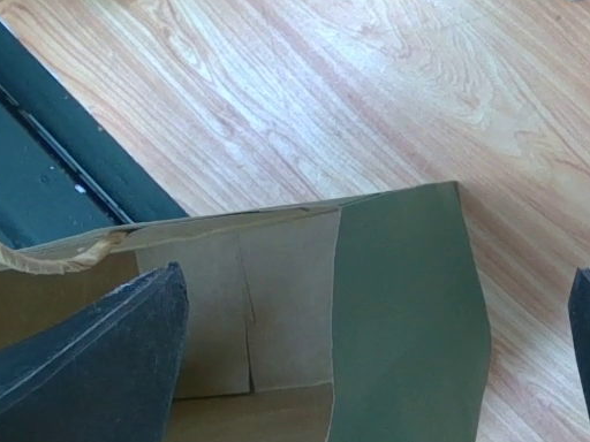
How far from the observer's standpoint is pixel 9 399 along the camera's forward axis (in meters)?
0.087

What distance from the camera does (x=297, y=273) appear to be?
0.459 m

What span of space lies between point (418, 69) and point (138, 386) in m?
0.337

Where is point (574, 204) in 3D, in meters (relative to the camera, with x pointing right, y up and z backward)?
(0.157, 0.009, -0.403)

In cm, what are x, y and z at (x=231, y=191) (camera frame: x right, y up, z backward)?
(-3.8, 1.8, -47.0)

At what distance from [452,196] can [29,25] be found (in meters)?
0.304

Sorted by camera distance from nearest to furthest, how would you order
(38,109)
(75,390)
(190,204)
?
(75,390) < (190,204) < (38,109)

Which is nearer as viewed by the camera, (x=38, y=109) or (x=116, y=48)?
(x=116, y=48)

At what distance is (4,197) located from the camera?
519 mm

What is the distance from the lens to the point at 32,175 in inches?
20.19

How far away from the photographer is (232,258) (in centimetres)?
47.1

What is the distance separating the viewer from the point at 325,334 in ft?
1.498

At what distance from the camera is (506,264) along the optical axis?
41.7 centimetres

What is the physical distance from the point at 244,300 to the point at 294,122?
11.5 cm

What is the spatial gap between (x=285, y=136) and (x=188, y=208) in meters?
0.079

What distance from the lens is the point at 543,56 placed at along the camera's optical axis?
0.403 m

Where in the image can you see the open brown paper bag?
(405, 357)

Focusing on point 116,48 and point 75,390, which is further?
point 116,48
